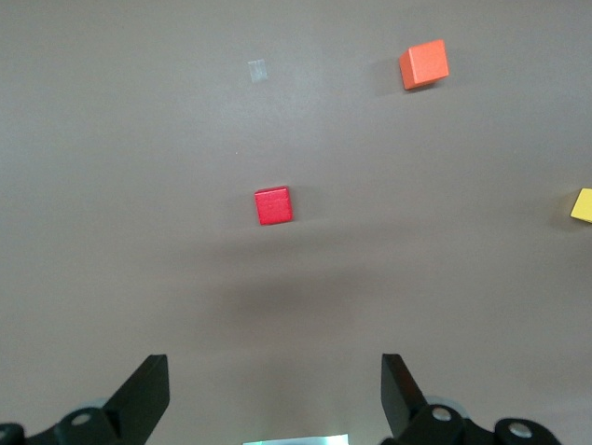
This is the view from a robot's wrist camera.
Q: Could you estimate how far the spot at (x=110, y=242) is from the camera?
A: 58.5 centimetres.
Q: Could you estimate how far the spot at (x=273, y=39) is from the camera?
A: 53.4 centimetres.
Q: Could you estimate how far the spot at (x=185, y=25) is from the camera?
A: 52.8 centimetres.
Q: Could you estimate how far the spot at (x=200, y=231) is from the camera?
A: 58.5 centimetres.
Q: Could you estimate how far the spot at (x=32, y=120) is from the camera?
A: 54.8 centimetres.
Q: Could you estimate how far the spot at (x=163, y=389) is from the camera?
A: 14.7 centimetres.
